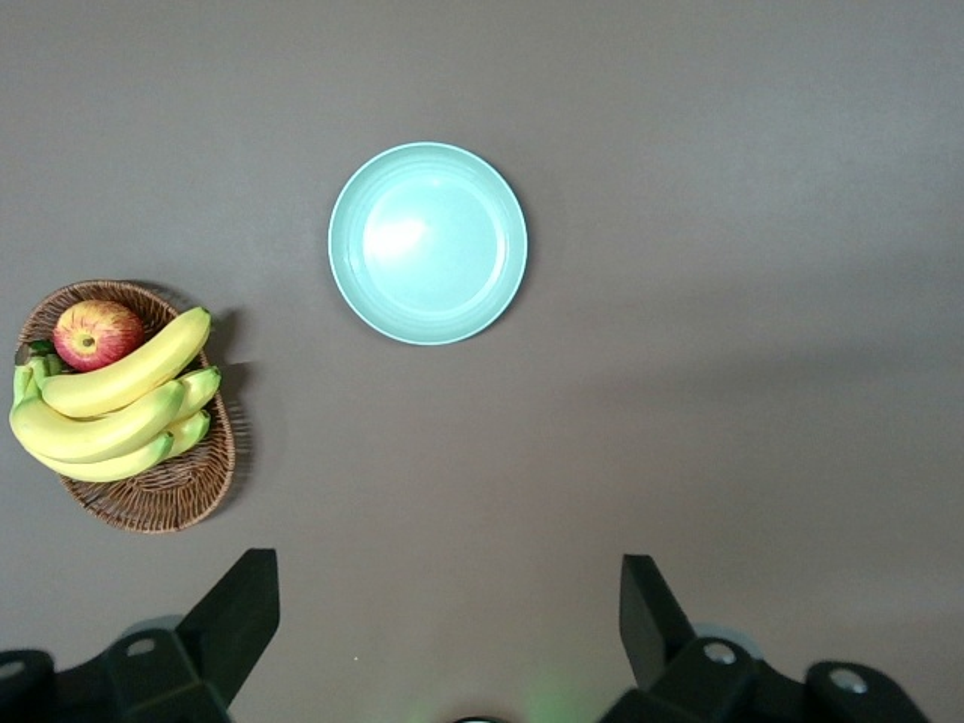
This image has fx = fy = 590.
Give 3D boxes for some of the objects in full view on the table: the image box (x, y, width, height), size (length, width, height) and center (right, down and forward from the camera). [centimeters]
- light blue plate: [328, 142, 199, 203]; [19.4, 19.3, 2.0]; [-5.4, -11.7, 59.6] cm

